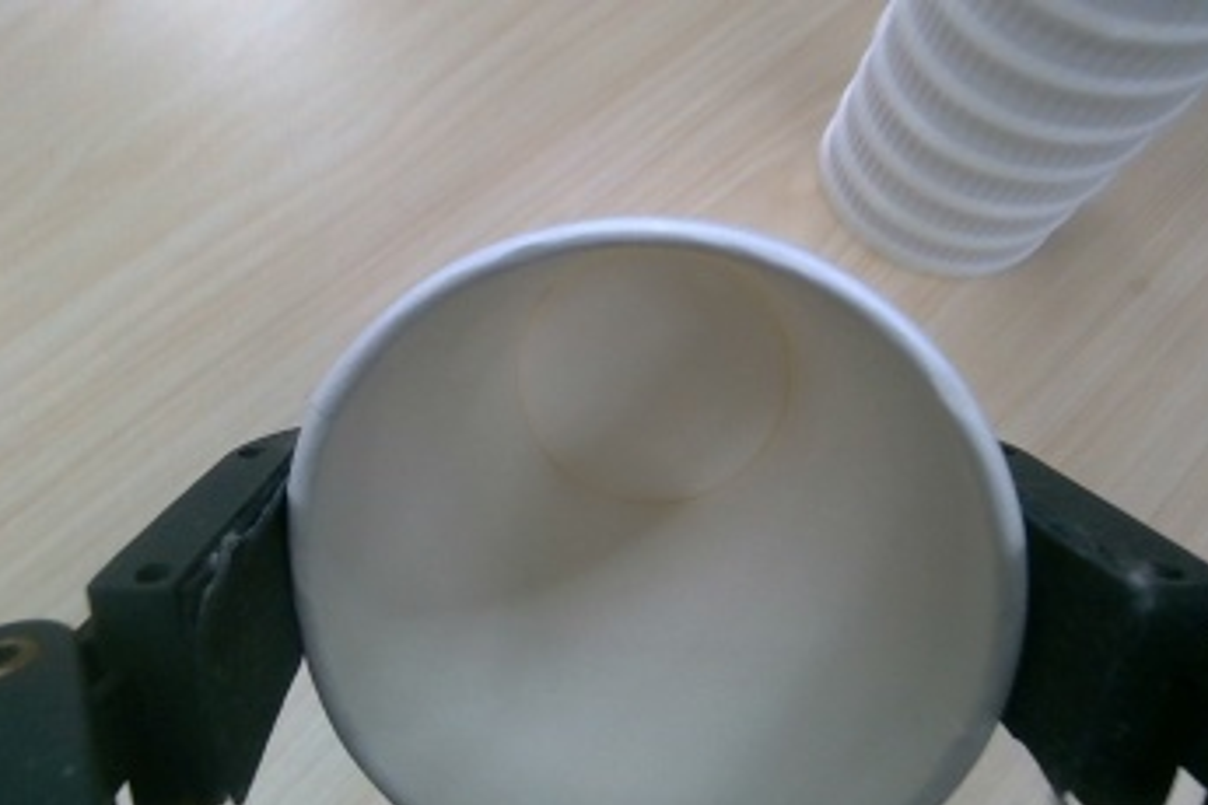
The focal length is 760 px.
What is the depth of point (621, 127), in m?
0.26
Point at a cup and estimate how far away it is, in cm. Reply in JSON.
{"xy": [660, 568], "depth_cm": 12.0}
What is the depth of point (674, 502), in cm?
13.6
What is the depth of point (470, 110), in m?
0.26
